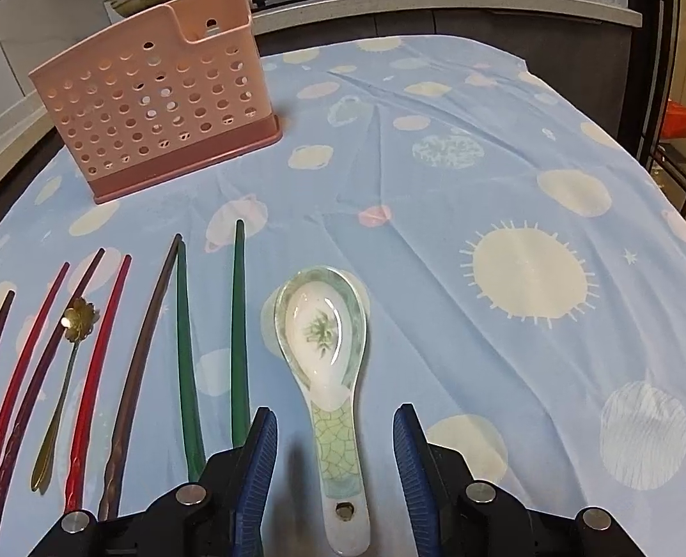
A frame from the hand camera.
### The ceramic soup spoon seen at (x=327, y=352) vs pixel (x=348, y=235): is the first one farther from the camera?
no

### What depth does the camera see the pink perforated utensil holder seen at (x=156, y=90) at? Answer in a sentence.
Looking through the camera, the pink perforated utensil holder seen at (x=156, y=90) is about 25.9 centimeters away.

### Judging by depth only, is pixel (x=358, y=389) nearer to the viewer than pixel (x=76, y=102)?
yes

